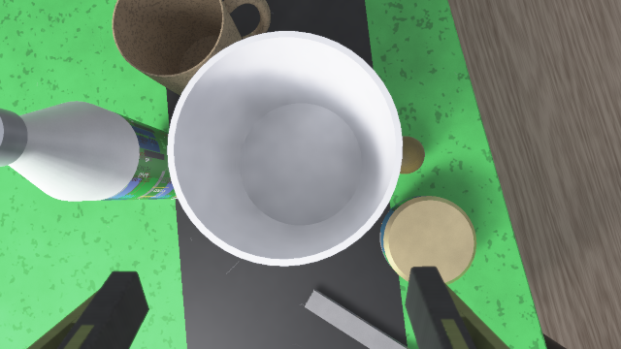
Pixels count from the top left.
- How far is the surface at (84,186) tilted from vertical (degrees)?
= 26
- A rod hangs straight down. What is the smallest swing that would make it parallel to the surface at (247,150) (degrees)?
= 89
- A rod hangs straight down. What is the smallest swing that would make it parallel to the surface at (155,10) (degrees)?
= 1
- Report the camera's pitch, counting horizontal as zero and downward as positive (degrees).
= 85
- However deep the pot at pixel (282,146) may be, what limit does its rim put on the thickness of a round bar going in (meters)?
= 0.15
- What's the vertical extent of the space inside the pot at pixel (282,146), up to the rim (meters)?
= 0.13
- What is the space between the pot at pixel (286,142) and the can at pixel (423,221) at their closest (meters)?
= 0.03
